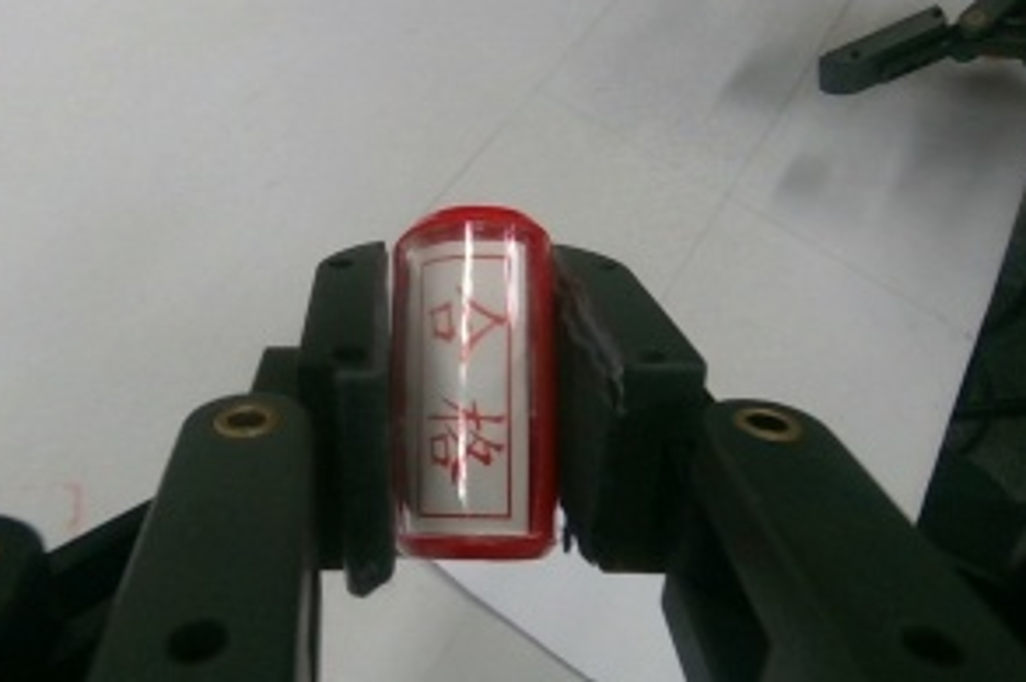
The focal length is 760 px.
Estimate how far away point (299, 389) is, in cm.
8.7
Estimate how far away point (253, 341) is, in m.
0.26
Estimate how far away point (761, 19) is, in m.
0.37
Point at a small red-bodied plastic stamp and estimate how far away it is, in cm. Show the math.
Position in the image: (470, 257)
Endpoints: (474, 208), (474, 557)
Size in pixels = 557 - 208 = 349 px
Actual size ~ 4.7 cm
Distance from the camera = focal length * actual size / size in pixels = 760 * 4.7 / 349 = 10.2 cm
